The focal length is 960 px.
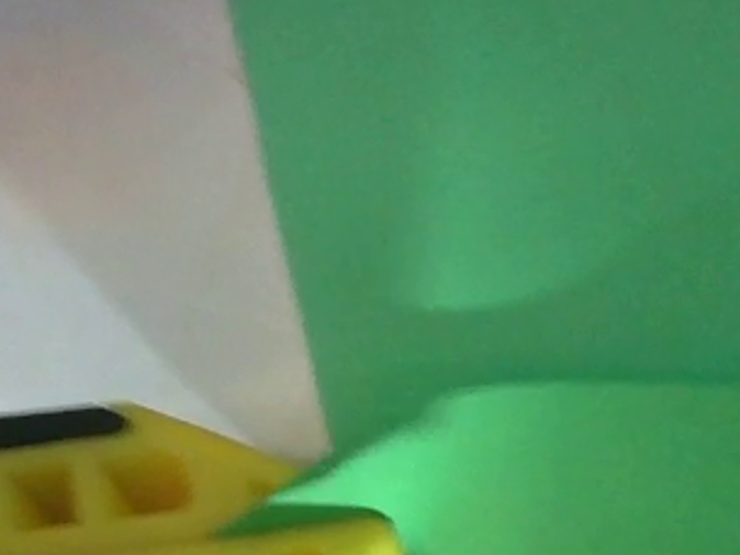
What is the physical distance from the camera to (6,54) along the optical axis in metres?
0.193

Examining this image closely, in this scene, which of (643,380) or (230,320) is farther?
(230,320)

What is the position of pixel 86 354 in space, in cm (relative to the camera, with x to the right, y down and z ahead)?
(-5.7, 1.6, 19.2)

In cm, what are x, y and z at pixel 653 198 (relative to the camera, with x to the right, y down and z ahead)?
(2.5, -0.7, 8.4)

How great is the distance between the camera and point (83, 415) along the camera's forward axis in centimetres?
12.4

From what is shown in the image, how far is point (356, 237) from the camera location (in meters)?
0.118

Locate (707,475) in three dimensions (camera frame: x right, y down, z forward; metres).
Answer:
(0.030, 0.018, 0.084)

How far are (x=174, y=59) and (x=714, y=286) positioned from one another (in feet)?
0.296

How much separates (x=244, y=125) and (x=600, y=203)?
0.194 feet

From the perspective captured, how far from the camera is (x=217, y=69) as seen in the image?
0.135m

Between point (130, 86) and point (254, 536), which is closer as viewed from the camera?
point (254, 536)

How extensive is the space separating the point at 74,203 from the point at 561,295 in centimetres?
11.5

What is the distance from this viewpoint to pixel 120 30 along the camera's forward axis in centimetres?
15.4

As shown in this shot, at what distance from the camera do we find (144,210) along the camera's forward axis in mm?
159

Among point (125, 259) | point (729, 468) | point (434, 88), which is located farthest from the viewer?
point (125, 259)

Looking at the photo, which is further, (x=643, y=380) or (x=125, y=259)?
(x=125, y=259)

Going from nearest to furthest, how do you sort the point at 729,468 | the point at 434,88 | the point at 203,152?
1. the point at 729,468
2. the point at 434,88
3. the point at 203,152

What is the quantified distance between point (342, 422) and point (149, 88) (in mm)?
61

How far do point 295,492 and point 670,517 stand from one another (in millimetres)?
45

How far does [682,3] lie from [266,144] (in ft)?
0.206

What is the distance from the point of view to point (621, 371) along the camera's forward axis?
0.295ft

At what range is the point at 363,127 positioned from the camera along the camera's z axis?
0.113 meters

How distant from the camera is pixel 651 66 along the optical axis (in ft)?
0.271
